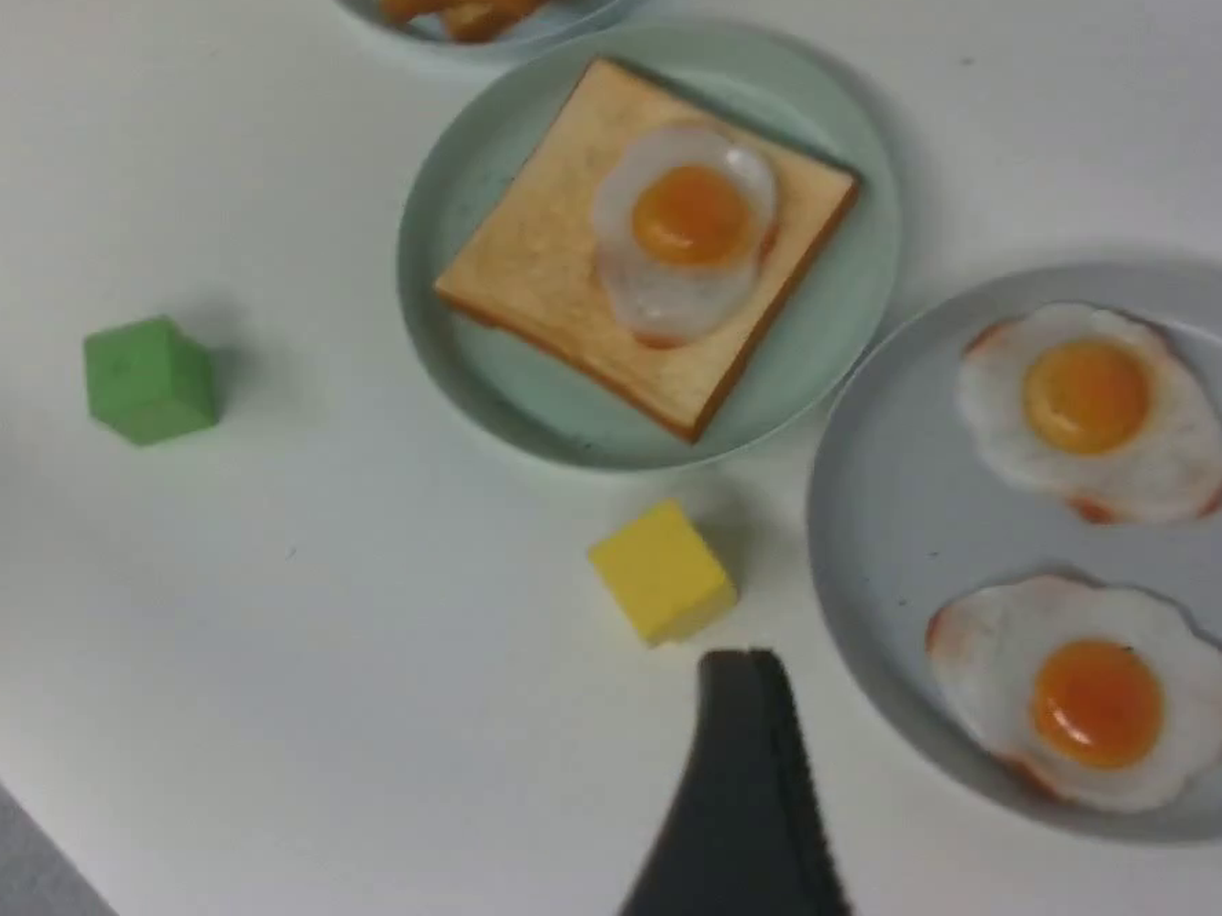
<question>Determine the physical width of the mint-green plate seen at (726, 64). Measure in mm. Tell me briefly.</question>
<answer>The width of the mint-green plate seen at (726, 64) is 188 millimetres.</answer>
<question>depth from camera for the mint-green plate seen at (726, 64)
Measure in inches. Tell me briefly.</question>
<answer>The mint-green plate seen at (726, 64) sits 19.3 inches from the camera.</answer>
